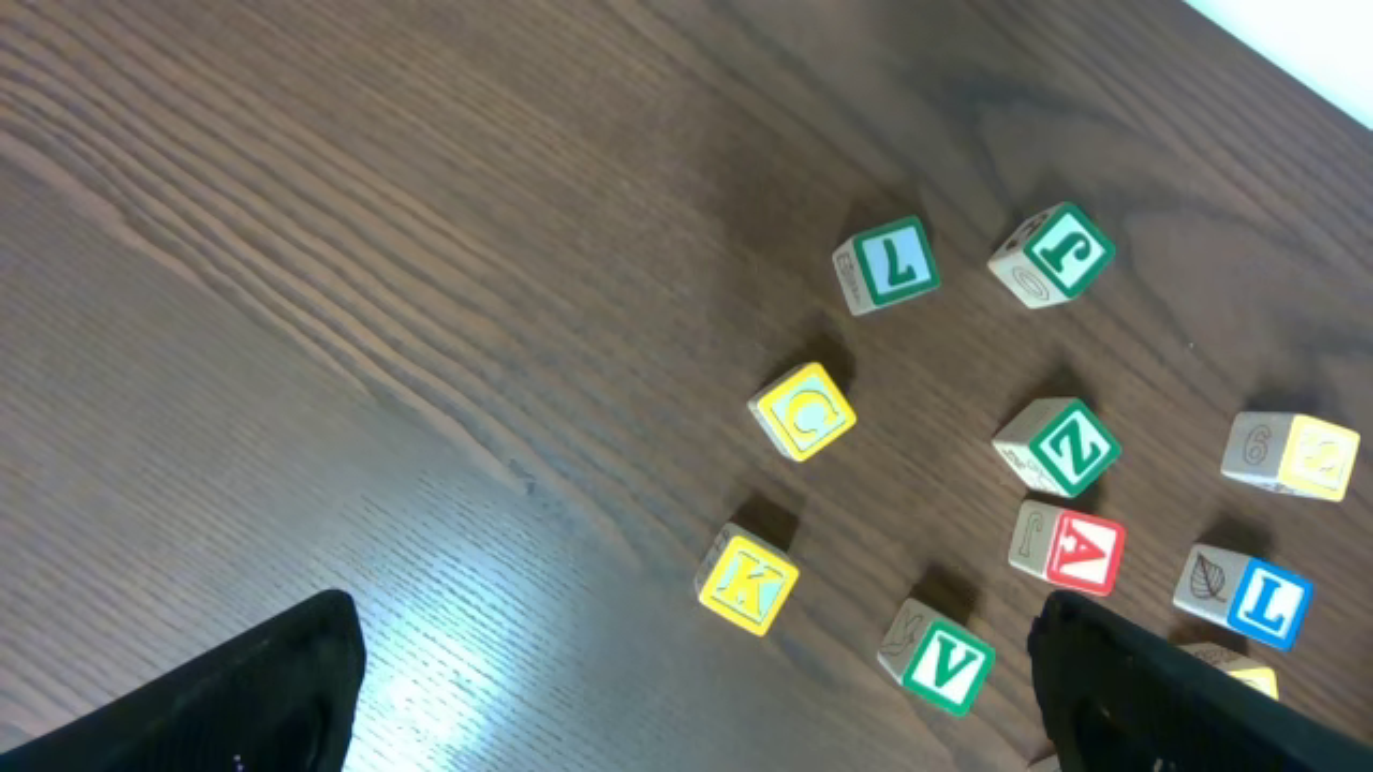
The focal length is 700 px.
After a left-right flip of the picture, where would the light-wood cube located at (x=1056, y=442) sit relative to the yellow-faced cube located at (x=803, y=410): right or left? left
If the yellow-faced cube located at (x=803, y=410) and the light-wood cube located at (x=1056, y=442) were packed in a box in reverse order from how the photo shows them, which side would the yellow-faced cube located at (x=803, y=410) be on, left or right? right
